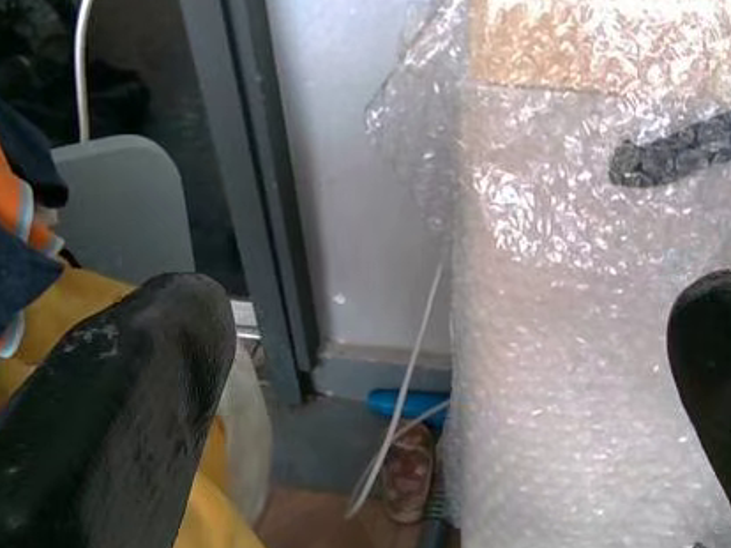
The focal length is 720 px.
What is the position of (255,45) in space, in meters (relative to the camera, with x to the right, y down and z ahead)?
(-0.125, -0.262, 0.840)

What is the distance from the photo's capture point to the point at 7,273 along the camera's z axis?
10.48 inches

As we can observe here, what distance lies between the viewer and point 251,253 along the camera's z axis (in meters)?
0.996

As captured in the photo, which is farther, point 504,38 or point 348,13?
point 348,13

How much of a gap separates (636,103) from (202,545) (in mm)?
234

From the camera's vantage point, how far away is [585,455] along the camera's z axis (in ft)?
1.043

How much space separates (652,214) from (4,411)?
0.237 metres

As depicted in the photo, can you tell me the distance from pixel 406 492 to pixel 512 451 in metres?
0.715

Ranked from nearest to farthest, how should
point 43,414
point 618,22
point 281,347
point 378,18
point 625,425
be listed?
1. point 43,414
2. point 618,22
3. point 625,425
4. point 378,18
5. point 281,347

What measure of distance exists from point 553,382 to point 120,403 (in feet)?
0.857

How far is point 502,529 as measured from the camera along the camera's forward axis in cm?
37.1

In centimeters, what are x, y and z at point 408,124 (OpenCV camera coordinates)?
(1.8, -6.2, 30.0)

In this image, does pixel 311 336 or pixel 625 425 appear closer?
pixel 625 425

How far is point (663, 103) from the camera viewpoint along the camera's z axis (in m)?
0.241

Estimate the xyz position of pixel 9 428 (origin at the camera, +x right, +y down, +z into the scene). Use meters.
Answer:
(-0.031, 0.013, 0.064)

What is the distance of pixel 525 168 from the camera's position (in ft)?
0.882

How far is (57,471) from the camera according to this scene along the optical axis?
6.1cm

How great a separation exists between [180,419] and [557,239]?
0.703ft

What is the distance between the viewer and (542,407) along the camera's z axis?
315mm

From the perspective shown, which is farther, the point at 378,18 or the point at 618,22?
the point at 378,18

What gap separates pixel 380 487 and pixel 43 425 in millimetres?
1032

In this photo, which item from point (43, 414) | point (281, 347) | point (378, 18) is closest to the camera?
point (43, 414)

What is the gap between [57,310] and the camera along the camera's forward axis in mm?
348
